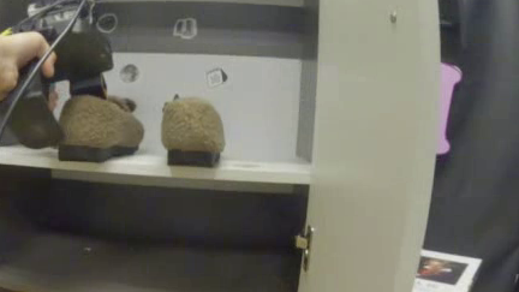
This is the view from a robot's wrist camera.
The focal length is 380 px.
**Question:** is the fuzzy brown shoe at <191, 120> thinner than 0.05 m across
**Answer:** No

